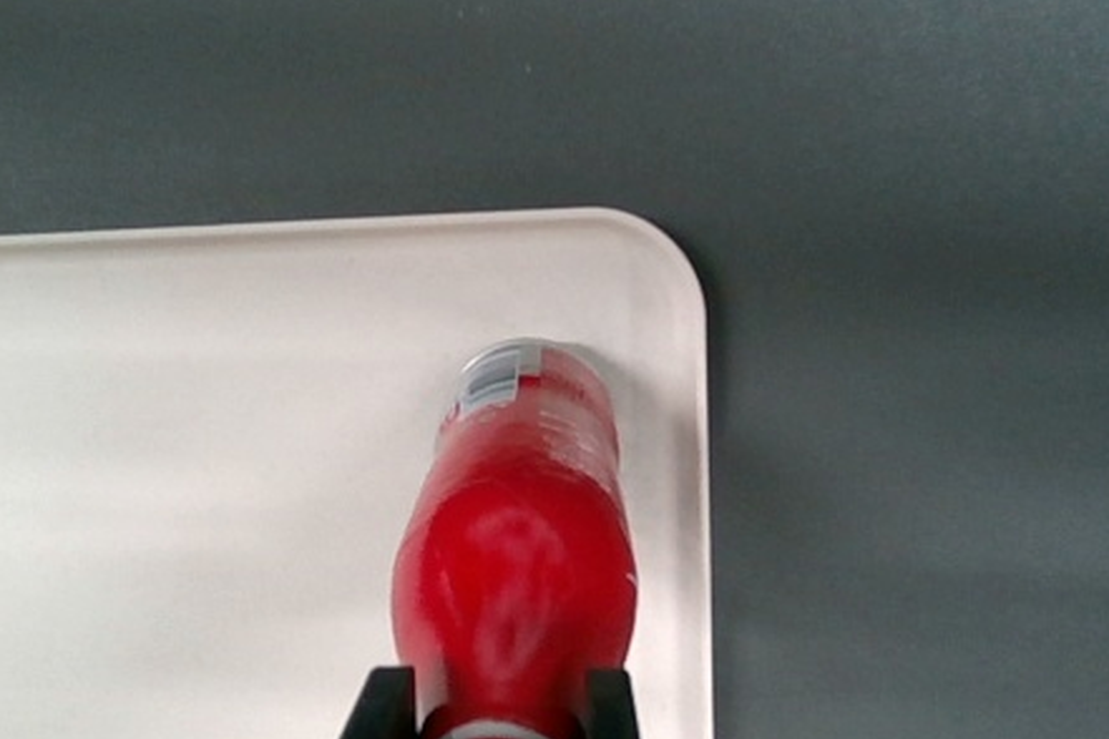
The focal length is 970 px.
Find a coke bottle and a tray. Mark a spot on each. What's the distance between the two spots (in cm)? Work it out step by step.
Coke bottle: at (514, 569), depth ≈ 17.1 cm
Tray: at (84, 516), depth ≈ 32.9 cm
Offset in the image plane ≈ 15.3 cm
Depth offset = 32.9 - 17.1 = 15.8 cm
Straight-line distance = sqrt(offset in the image plane^2 + depth offset^2) = sqrt(15.3^2 + 15.8^2) = 22.0 cm
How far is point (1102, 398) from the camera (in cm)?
29.8
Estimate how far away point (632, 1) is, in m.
0.29
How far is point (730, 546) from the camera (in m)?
0.31
